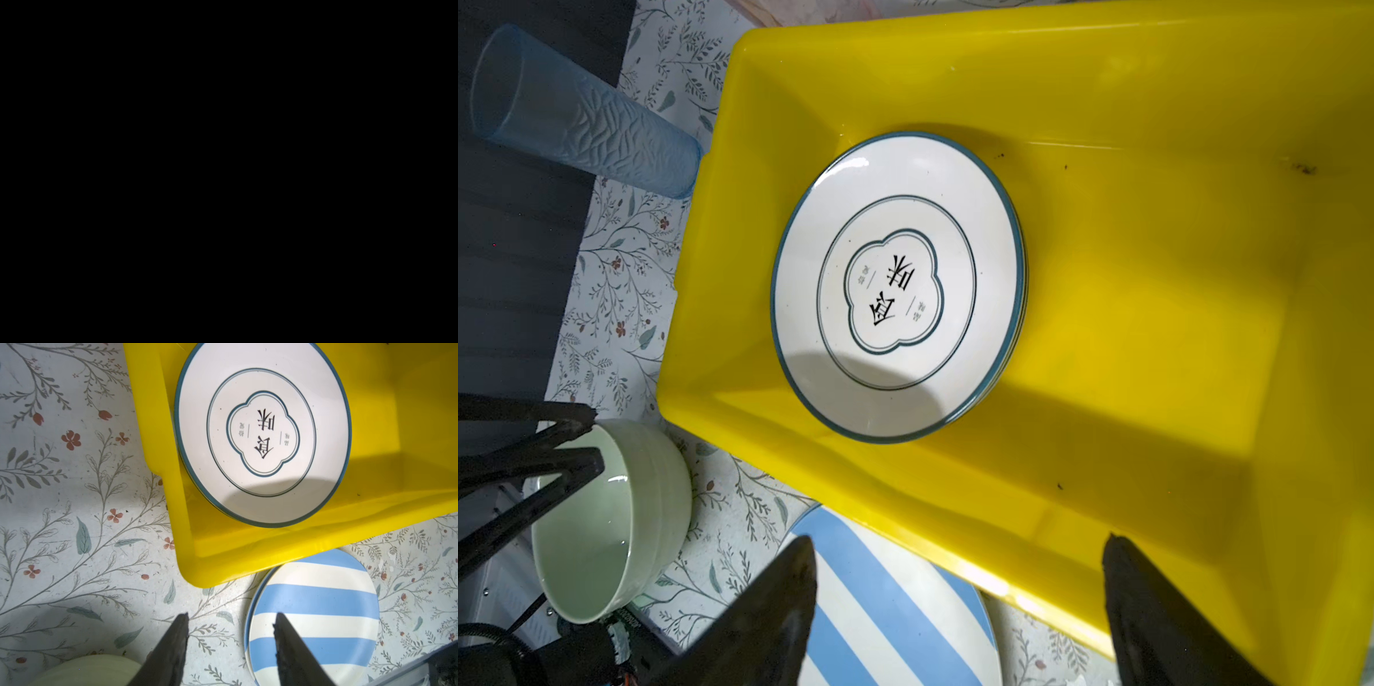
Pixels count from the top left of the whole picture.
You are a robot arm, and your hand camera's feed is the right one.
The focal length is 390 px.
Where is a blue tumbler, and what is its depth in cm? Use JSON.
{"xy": [577, 113], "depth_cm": 30.9}
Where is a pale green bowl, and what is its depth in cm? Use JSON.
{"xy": [602, 527], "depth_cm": 38.4}
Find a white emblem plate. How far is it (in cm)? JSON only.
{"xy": [896, 288], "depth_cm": 28.1}
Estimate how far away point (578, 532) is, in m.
0.371
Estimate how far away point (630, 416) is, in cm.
42.8
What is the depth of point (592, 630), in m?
0.381
